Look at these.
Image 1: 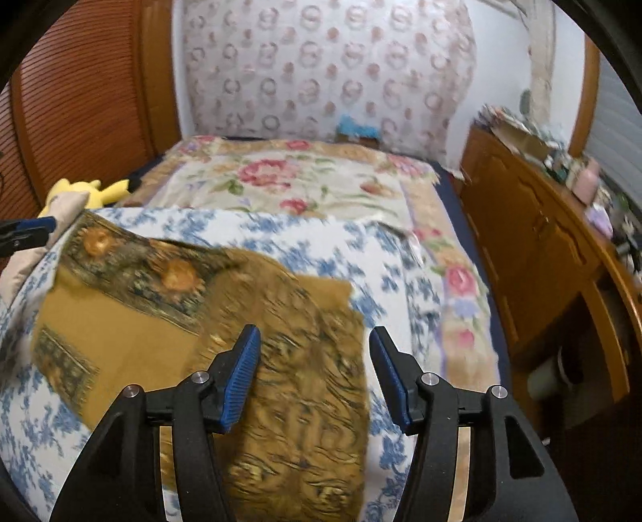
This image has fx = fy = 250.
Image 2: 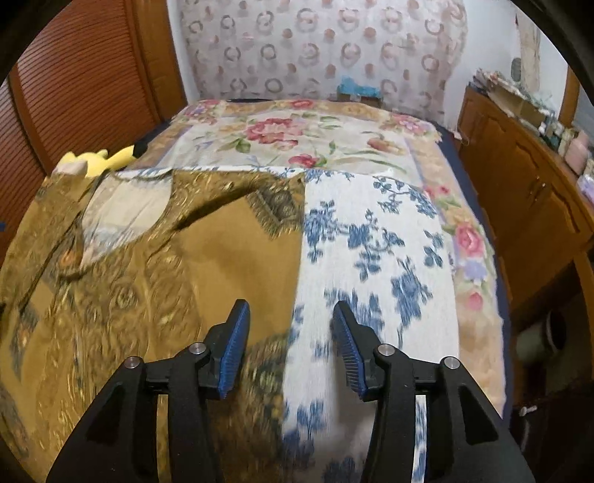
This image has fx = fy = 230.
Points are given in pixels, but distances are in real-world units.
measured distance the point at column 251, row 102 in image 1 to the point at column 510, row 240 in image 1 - 80.4 inches.
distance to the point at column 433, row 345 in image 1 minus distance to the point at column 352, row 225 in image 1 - 7.0 inches.
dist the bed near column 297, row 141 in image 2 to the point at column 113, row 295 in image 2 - 31.5 inches.
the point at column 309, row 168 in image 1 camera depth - 39.7 inches.
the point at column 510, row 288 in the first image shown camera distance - 38.3 inches.
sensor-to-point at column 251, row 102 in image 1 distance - 64.0 inches.
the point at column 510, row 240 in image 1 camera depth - 39.6 inches.
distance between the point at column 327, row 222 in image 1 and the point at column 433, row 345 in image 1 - 14.2 inches.
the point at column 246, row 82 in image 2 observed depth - 62.0 inches.
